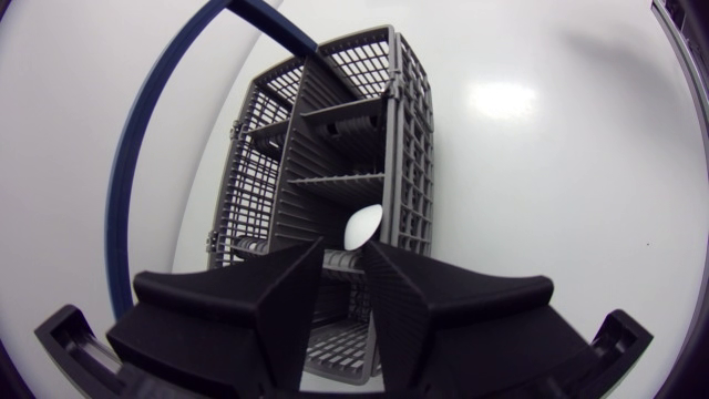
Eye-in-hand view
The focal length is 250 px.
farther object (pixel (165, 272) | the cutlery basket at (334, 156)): pixel (165, 272)
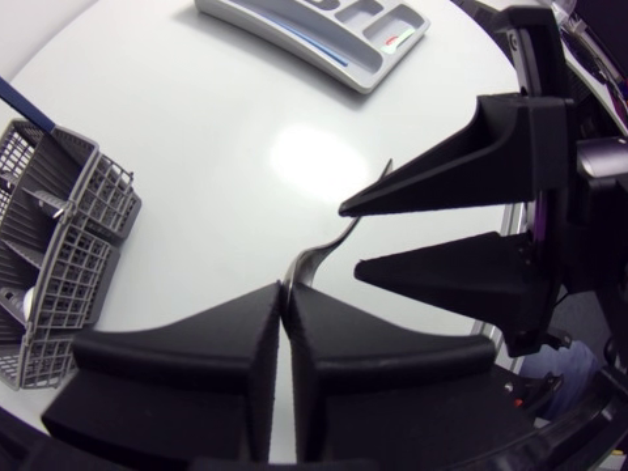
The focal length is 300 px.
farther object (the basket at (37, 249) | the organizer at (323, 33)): the organizer
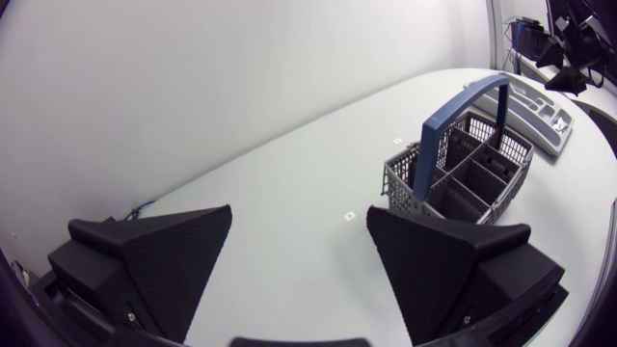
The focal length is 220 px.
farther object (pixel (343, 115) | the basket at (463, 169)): pixel (343, 115)
